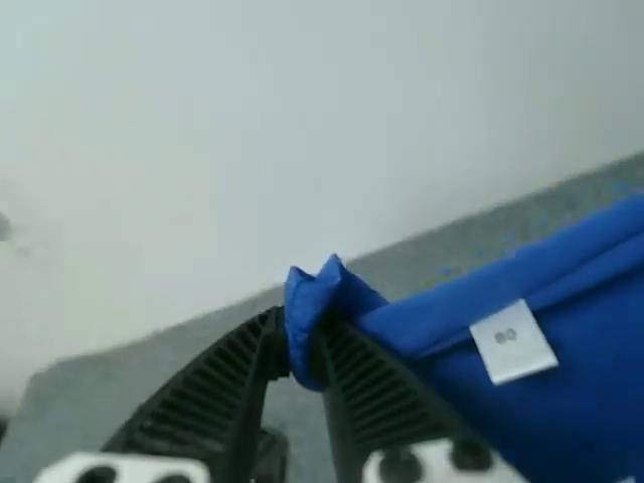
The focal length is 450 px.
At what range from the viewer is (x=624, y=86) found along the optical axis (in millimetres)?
545

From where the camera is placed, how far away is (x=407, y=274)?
0.55 metres

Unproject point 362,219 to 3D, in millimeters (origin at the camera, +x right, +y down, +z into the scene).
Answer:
(55, -30, 591)

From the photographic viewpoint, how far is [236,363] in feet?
0.35

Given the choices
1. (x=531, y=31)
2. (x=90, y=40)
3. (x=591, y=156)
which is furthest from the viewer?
(x=591, y=156)

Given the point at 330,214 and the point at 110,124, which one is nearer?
the point at 110,124

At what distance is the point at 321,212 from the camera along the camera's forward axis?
0.58 m

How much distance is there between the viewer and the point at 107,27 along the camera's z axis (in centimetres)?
44.0

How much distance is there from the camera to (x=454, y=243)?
56.9 cm

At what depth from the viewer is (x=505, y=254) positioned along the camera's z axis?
525 millimetres

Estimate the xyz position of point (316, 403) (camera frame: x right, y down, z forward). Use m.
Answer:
(-0.004, 0.160, 0.454)

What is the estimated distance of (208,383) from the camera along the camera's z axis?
98mm

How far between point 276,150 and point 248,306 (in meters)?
0.21

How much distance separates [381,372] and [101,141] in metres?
0.49

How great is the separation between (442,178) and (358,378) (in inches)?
20.05

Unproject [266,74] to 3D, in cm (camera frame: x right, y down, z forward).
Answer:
(-5.7, -17.8, 48.3)

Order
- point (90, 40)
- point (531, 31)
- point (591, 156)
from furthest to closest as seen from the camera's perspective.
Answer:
point (591, 156)
point (531, 31)
point (90, 40)

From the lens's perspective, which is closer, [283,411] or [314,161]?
[283,411]

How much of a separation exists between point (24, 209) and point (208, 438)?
550mm

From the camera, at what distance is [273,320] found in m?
0.13

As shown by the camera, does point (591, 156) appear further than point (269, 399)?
Yes

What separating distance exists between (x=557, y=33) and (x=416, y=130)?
0.18m

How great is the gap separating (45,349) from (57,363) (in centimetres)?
2.8
